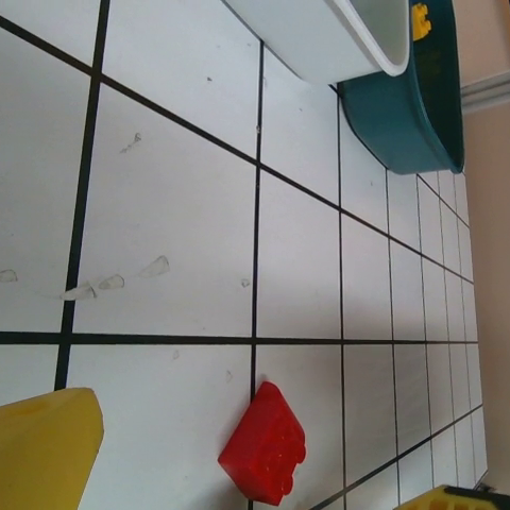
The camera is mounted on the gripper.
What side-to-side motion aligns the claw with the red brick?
left: 1.9 centimeters
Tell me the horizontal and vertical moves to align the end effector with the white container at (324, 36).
right: 1.1 centimeters, up: 7.9 centimeters
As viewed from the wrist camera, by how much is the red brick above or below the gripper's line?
down: 9.0 centimeters
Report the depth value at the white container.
23.7 centimeters
